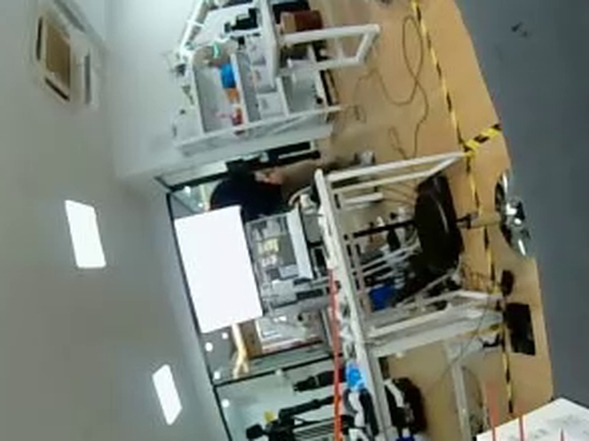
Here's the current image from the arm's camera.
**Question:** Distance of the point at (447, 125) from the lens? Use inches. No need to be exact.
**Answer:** Close to 82 inches.

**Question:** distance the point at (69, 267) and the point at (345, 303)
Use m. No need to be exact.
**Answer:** Around 2.41 meters.

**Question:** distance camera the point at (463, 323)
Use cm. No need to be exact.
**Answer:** About 185 centimeters.

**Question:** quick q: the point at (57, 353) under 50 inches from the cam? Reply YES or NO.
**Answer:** NO

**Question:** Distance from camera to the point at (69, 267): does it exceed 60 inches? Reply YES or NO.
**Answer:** YES

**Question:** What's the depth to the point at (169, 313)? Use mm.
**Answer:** I'd estimate 5420 millimeters.

